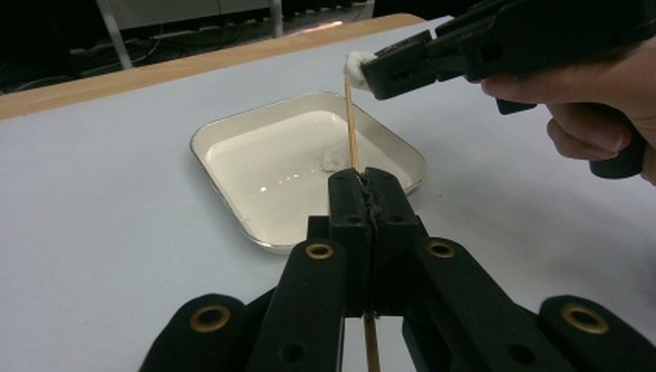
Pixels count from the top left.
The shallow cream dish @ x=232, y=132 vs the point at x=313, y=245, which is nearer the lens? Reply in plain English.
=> Of the shallow cream dish @ x=232, y=132 and the point at x=313, y=245, the shallower in depth is the point at x=313, y=245.
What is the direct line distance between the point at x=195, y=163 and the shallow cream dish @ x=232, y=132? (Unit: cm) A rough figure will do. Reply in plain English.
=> From the point at x=195, y=163 to the shallow cream dish @ x=232, y=132 it is 4 centimetres.
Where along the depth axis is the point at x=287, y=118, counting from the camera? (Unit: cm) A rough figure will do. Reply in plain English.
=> From the lens, the point at x=287, y=118 is about 32 centimetres away.
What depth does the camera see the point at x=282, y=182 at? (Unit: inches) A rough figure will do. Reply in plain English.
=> The point at x=282, y=182 lies at roughly 10 inches from the camera.
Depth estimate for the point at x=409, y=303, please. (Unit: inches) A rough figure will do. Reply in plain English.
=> Seen from the camera, the point at x=409, y=303 lies at a depth of 3 inches.
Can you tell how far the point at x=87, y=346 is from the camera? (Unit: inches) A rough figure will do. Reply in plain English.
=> Measured from the camera, the point at x=87, y=346 is 7 inches away.
